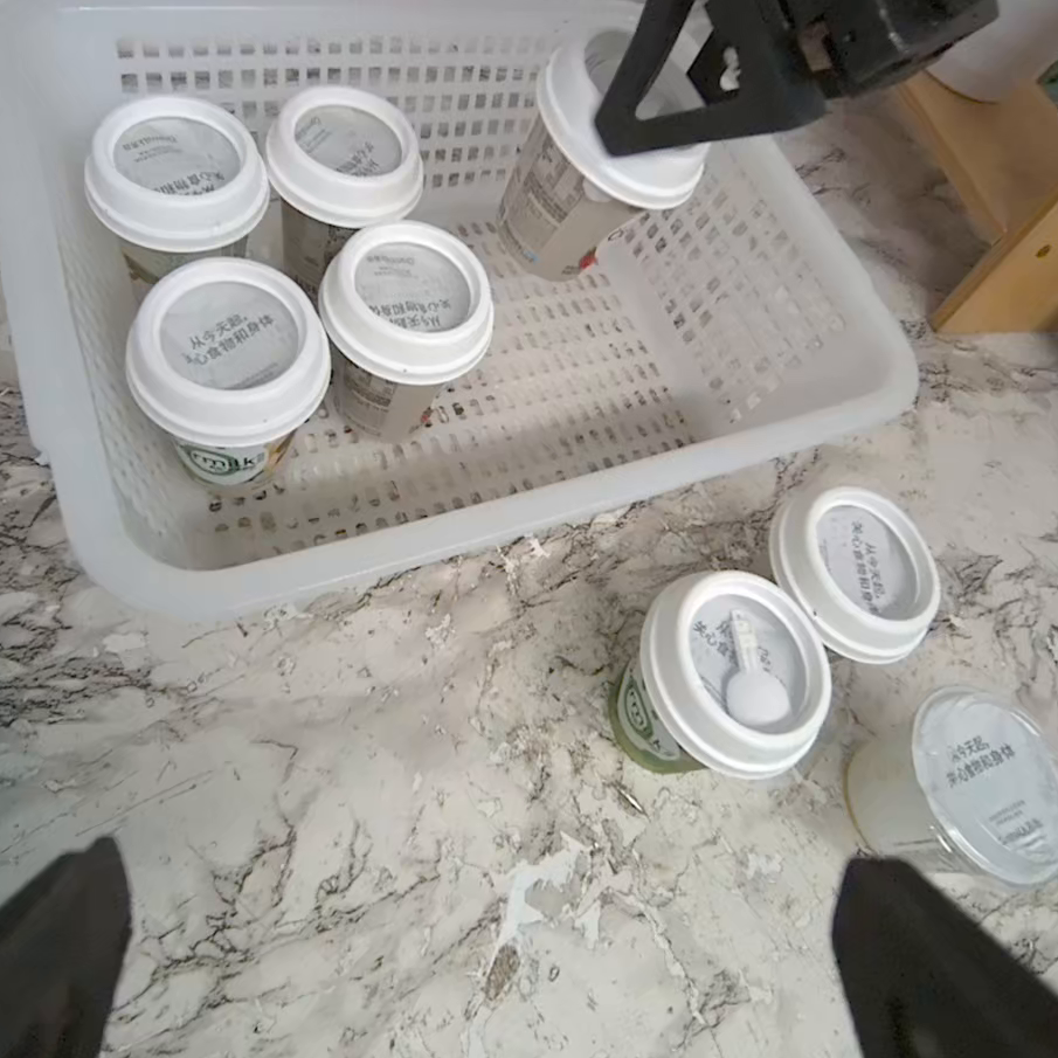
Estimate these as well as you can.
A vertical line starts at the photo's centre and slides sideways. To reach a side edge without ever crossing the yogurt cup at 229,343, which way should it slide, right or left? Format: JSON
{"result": "right"}
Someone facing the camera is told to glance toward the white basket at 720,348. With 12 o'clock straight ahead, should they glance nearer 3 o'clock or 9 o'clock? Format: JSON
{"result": "9 o'clock"}
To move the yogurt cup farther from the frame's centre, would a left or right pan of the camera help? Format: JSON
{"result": "right"}
